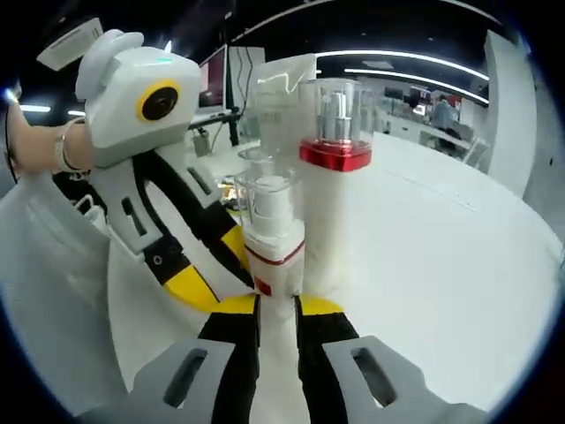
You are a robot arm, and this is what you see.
Depth comparison of the small pump bottle at column 274, row 243 and the white table at column 424, row 256: the farther is the white table.
The surface at column 142, row 304 sits 0.15 meters from the camera.
The surface at column 364, row 318 sits 0.13 meters from the camera.
Seen from the camera, the surface at column 257, row 186 lies at a depth of 0.08 meters.
The camera's distance to the surface at column 403, row 336 comes out to 0.11 meters.
The vector from the small pump bottle at column 274, row 243 to the surface at column 364, row 318 has a length of 0.12 meters.
The photo places the surface at column 328, row 211 at a depth of 0.11 meters.
